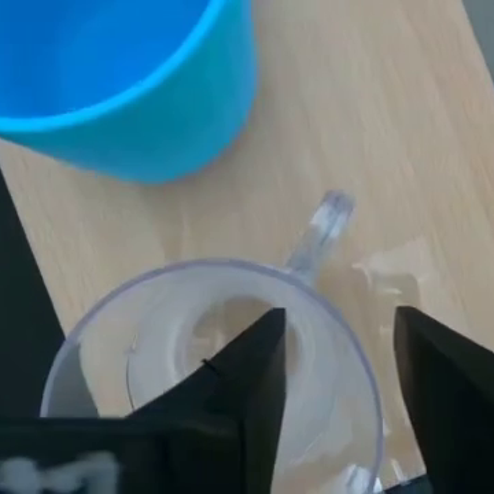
Tell me how the hand must move, in its own frame, to be at the light-blue cup near (62, 69). I need it in cm. -> left: 9.2 / up: 6.1 / forward: 6.9
